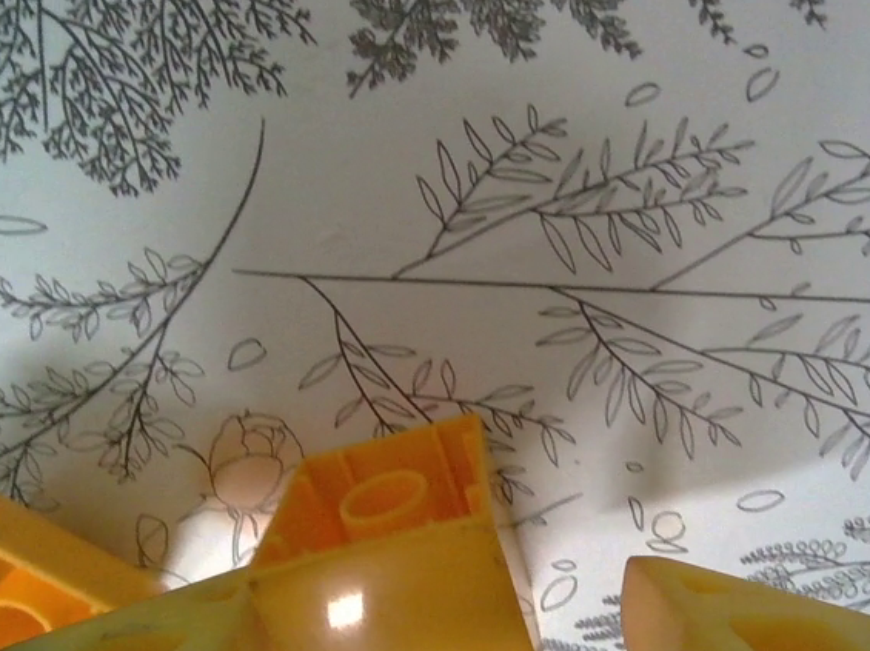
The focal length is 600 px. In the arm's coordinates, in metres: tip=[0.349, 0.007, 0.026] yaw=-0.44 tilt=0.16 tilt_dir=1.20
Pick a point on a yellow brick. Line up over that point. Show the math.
Yellow brick: at (396, 576)
Going straight down, the gripper lands at: (460, 588)
Offset right in the picture ≈ -0.008 m
Offset up in the picture ≈ 0.012 m
Picture right, in the arm's axes = (cos(yaw), sin(yaw)) = (cos(-0.44), sin(-0.44)) = (0.905, -0.426)
Picture up, in the arm's axes = (-sin(yaw), cos(yaw)) = (0.426, 0.905)
Move = offset right × picture right + offset up × picture up = -0.008 × (0.905, -0.426) + 0.012 × (0.426, 0.905) = (-0.002, 0.014) m
New position = tip + move = (0.349, 0.007) + (-0.002, 0.014) = (0.347, 0.021) m
Distance to move = √((-0.002)² + 0.014²) = 0.014 m
Lined up to begin with (within 0.02 m)? 0.014 < 0.02, so yes
